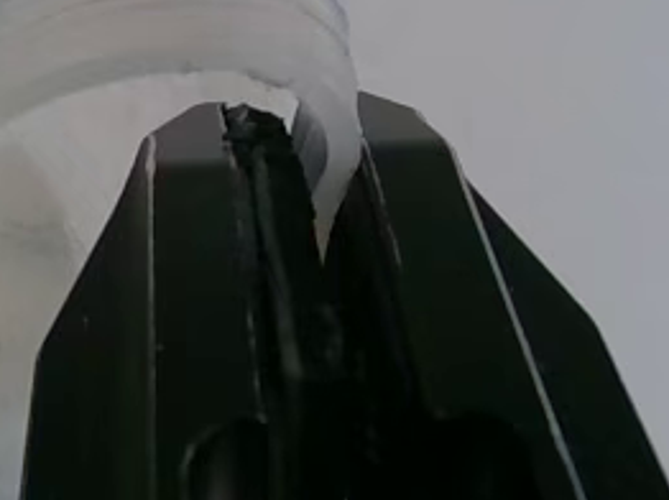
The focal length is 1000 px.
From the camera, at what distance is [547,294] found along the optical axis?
6.9cm

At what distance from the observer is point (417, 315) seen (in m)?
0.066

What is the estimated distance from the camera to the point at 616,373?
0.068 m

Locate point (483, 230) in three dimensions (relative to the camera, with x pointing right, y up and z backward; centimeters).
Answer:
(1.0, 0.1, -7.1)

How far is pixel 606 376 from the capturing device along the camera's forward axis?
68mm

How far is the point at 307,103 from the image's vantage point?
0.076 meters

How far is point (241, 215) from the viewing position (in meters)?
0.070

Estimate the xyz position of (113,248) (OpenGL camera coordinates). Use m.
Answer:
(-0.015, 0.000, -0.067)

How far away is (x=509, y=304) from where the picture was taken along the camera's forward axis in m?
0.068

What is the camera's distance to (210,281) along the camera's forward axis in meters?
0.065

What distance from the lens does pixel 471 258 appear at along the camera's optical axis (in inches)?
2.72
